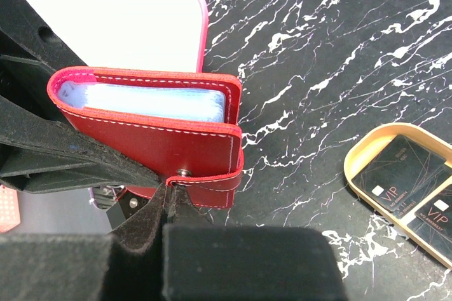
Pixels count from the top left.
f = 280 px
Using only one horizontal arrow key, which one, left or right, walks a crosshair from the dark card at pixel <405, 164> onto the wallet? left
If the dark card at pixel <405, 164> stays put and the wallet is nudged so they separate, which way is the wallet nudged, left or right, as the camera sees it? left
